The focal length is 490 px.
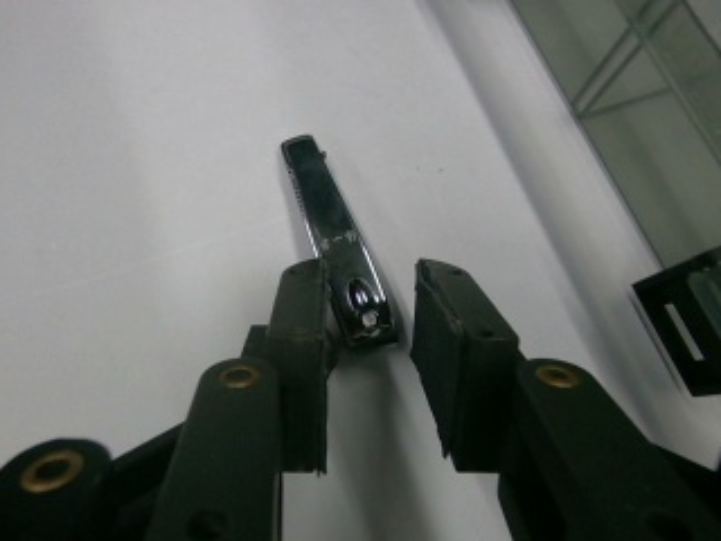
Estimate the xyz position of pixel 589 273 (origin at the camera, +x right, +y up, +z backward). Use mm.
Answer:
(55, -1, -122)

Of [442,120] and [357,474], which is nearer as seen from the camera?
[357,474]

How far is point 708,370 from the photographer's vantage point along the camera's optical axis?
10.3 centimetres

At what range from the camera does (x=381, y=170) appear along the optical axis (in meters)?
0.126

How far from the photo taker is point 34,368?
4.25 inches

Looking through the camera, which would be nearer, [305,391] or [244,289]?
[305,391]

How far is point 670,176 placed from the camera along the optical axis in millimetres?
107

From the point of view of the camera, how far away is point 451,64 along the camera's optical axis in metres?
0.136

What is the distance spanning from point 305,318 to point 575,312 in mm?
73

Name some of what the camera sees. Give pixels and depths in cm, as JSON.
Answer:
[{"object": "nail clipper", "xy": [339, 242], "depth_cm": 9.9}]

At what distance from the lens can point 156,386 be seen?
10.8cm

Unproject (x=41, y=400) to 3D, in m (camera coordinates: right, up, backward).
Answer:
(-0.073, -0.030, -0.106)

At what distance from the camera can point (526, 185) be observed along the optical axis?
0.127 m

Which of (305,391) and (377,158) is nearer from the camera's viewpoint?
(305,391)

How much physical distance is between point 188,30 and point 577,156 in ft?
0.368

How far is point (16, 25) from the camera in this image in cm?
13.4

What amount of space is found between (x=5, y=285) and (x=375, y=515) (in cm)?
10.2

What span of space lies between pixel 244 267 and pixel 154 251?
23 mm
